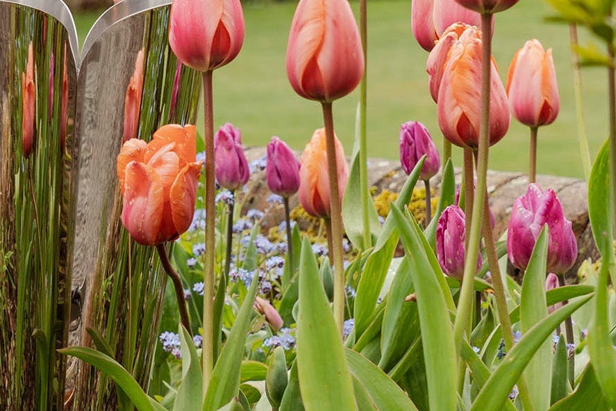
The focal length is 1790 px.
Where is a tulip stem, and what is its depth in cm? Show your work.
Location: (480, 183)
Endpoints: (462, 341), (492, 14)
Span in the image = √((492 − 462)² + (341 − 14)²) = 328 px
Actual span ≈ 15.7 cm
Distance from the camera = focal length × actual span / span in the image = 1790 × 15.7 / 328 = 85.7 cm
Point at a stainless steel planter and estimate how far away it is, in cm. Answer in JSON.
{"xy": [16, 254], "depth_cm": 93.3}
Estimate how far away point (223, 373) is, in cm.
88.6
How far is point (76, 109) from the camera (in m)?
0.927
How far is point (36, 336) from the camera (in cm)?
94.3
